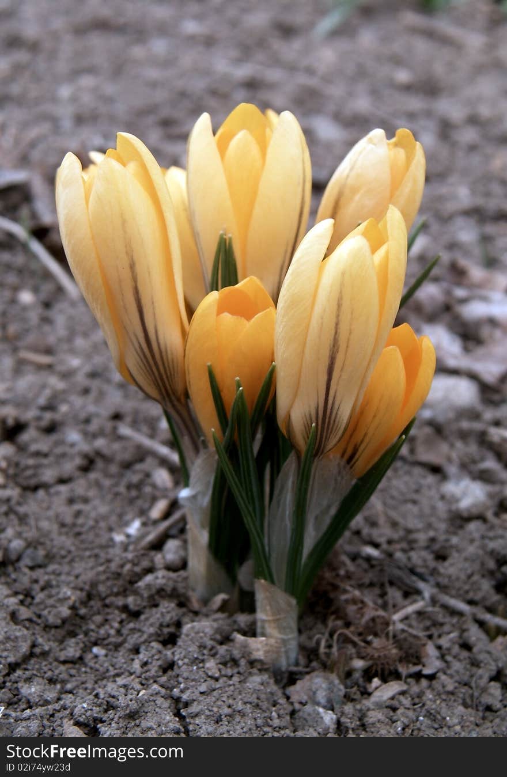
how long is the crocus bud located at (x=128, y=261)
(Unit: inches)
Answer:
Probably 1.6 inches.
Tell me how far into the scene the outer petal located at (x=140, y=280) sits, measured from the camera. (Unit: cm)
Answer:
About 19.9 centimeters.
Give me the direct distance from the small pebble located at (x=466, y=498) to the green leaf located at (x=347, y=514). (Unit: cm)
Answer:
Best guess: 6.7 centimeters.
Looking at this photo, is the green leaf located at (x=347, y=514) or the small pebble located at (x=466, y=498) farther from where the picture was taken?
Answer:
My answer is the small pebble.
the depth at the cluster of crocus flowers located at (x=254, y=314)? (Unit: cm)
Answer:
About 20.4 centimeters.
